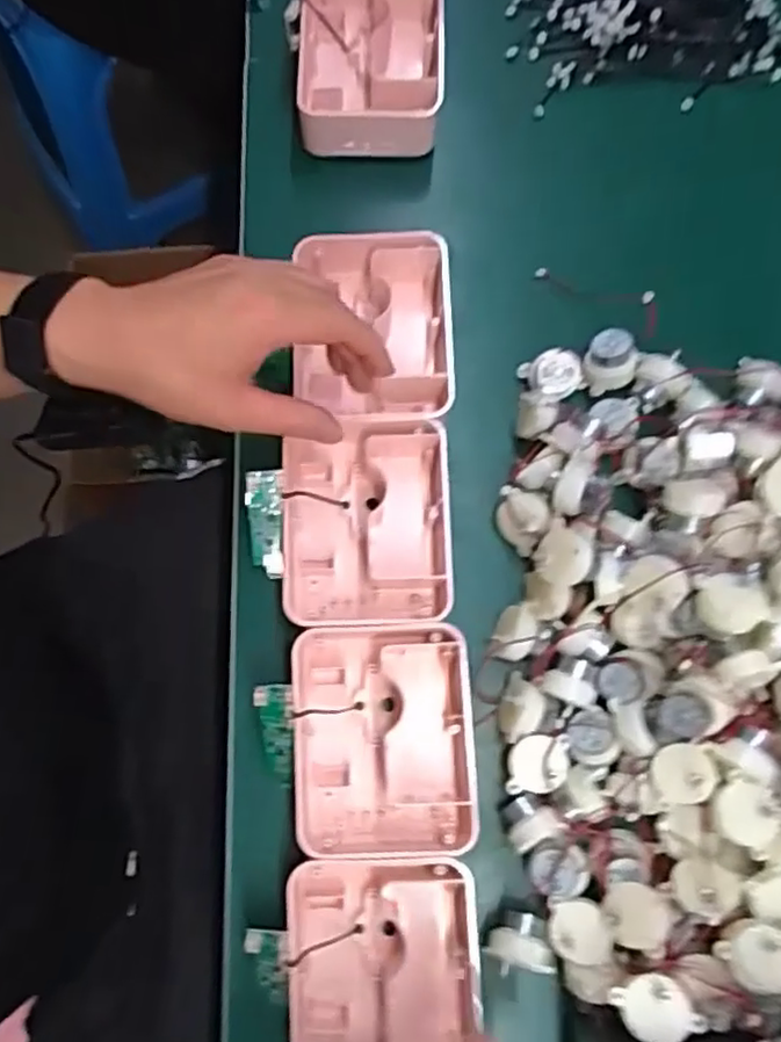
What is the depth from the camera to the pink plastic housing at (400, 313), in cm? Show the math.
Edges: (372, 234), (374, 417)
Real size across the line of sight: about 12.2 cm
Apparent size = sqrt((374 - 372)^2 + (417 - 234)^2) = 183 px
Focal length: about 730 px
Depth = focal length * real size / apparent size = 730 * 12.2 / 183 = 48.7 cm
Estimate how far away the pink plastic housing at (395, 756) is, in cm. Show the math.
Edges: (384, 628), (384, 856)
Real size across the line of sight: about 13.4 cm
Apparent size = 856 - 628 = 228 px
Depth = focal length * real size / apparent size = 730 * 13.4 / 228 = 42.9 cm
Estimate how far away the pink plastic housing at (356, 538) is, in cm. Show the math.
Edges: (365, 422), (365, 625)
Real size across the line of sight: about 12.6 cm
Apparent size = 625 - 422 = 203 px
Depth = focal length * real size / apparent size = 730 * 12.6 / 203 = 45.3 cm
